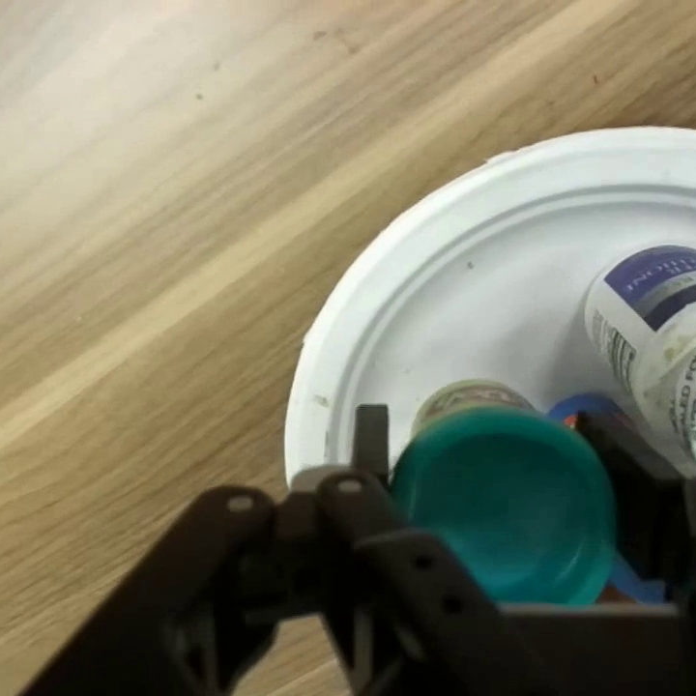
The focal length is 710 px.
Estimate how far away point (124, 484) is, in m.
0.273
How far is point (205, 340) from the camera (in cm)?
25.1
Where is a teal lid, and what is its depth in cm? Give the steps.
Location: (508, 511)
Endpoints: (433, 422), (606, 583)
Span in pixels = √((606 - 433)² + (583 - 422)²) = 236 px
Real span ≈ 4.9 cm
Depth = focal length × real span / span in pixels = 710 × 4.9 / 236 = 14.7 cm
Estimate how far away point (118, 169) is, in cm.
23.1
